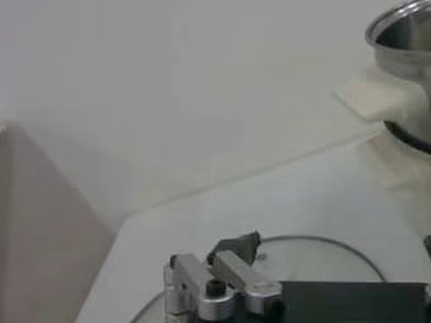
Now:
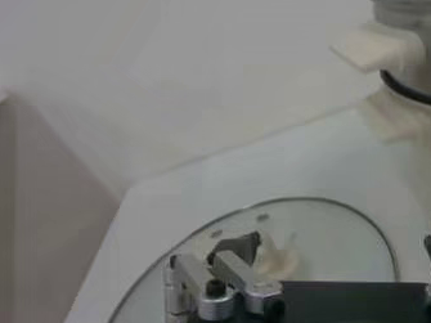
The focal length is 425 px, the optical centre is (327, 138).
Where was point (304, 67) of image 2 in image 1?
[305, 101]
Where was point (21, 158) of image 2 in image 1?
[18, 189]
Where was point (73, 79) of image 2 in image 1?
[74, 110]
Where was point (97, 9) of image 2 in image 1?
[100, 43]
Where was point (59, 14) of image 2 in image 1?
[63, 48]
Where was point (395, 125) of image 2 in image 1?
[397, 172]
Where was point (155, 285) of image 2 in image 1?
out of view
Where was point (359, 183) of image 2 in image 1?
[359, 221]
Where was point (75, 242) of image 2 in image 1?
[70, 274]
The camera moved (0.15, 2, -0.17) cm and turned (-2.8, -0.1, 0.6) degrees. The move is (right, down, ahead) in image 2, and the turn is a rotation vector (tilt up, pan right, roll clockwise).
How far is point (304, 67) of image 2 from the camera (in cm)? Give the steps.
In image 1: (305, 101)
Lens distortion: small
Without the rotation = (305, 101) rotated by (2.8, 0.1, -0.6) degrees = (305, 80)
Parallax in y = 80 - 67 = 13 px
Pixels from centre = 80 - 138 = -58 px
Depth = (focal length × move down - pixels from centre × move ahead) / parallax = (425 × 2 - (-58) × (-0.17)) / 13 = (850 - 9.86) / 13 = 840.14 / 13 = 64.6 cm
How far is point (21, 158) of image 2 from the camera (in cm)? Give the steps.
In image 1: (18, 189)
Lens distortion: too large to triangulate
Estimated depth ≈ 64.0 cm
